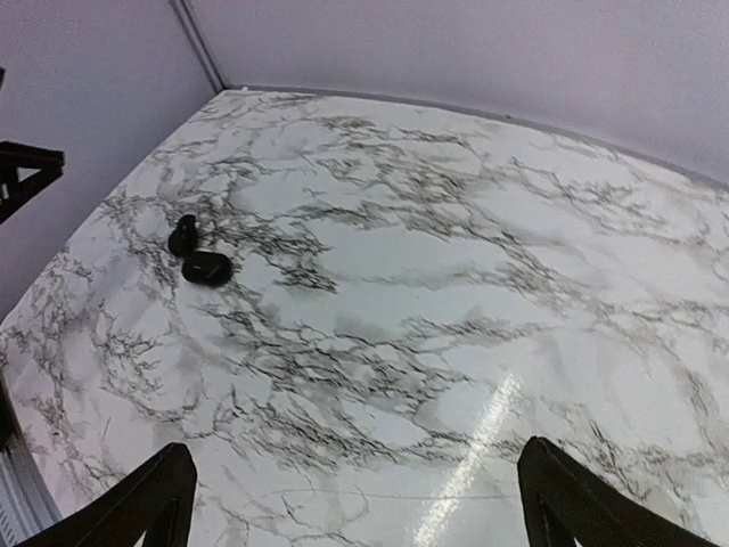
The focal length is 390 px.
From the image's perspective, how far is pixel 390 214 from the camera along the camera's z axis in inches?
16.51

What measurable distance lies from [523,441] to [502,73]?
441 millimetres

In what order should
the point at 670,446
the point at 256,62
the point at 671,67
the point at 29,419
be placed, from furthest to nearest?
the point at 256,62 > the point at 29,419 > the point at 671,67 > the point at 670,446

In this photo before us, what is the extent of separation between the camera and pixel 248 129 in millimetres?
620

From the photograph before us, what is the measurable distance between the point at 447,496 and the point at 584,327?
0.177 metres

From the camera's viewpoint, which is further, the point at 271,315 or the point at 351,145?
the point at 351,145

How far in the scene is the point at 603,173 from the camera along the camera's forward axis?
383mm

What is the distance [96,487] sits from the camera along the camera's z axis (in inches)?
11.87

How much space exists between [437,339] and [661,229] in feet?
0.881

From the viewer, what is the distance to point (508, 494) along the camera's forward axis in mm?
235

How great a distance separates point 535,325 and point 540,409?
0.073 meters

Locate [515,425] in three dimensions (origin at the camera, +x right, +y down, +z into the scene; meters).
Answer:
(0.120, 0.116, 0.263)

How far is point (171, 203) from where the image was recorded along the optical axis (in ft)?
1.796

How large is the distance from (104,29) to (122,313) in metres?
0.568

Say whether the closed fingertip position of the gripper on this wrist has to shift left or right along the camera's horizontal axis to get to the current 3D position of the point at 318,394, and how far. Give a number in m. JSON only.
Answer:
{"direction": "left", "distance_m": 0.032}

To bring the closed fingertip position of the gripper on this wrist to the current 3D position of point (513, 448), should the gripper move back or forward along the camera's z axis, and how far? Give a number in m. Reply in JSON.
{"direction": "forward", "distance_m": 0.160}

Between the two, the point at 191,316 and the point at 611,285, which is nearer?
the point at 611,285

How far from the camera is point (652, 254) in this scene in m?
0.310

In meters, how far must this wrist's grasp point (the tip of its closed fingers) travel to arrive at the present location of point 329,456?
0.213

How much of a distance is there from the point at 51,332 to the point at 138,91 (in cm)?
50.6

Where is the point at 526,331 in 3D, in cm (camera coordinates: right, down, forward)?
(14.4, 5.0, 30.5)

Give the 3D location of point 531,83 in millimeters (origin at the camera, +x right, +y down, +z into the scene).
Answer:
(230, -243, 438)

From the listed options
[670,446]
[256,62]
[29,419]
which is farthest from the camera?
[256,62]

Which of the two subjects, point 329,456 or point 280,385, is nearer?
point 329,456

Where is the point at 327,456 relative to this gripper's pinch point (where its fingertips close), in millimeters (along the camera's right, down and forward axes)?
(-23, 93, 191)

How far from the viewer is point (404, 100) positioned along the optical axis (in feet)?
1.831

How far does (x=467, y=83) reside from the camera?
49.6 cm
